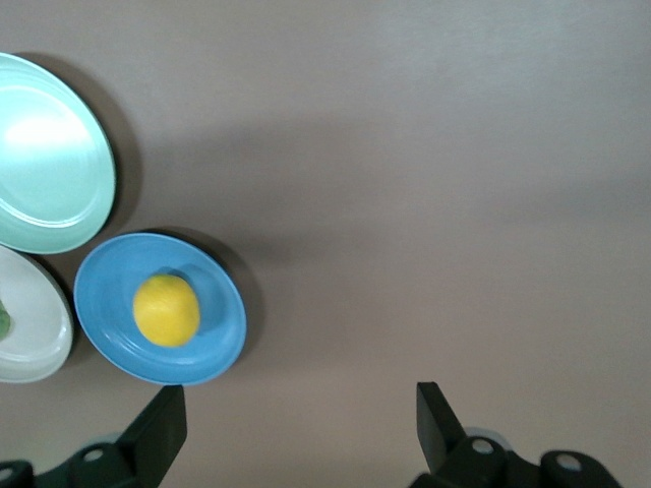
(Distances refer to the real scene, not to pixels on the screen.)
(1) What is the direct line distance between the spot at (505,153) and the spot at (405,46)? Roughly is fine. Reply in plain English.
Solution: About 13 cm, straight-line.
(2) What is the direct line distance between the spot at (149,229) and the spot at (519,101)? Roughly is fine. Reply in plain English.
Solution: About 39 cm, straight-line.
(3) What is the direct line distance between the spot at (559,280) and the spot at (89,372)? Roughly is fine. Reply in plain English.
Solution: About 58 cm, straight-line.
(4) Tell me the distance from the camera to the spot at (149,229). Roughly is fine. Reply in plain English.
Solution: Estimated at 43 cm.
(5) Hey, which is nearer the camera, the spot at (89,372) or the spot at (57,197)? Reply in plain English.
Solution: That would be the spot at (57,197).
(6) How far away does the spot at (505,153) sit from the point where this was shot? Roughly is fine. Reply in plain English.
Solution: I'd estimate 37 cm.
(7) How far is the spot at (519,101) from where the picture was taken? Roughly is fine. Reply in plain English.
Solution: Its depth is about 35 cm.
(8) Has the spot at (559,280) got more than 31 cm of space between it and the camera?
Solution: Yes
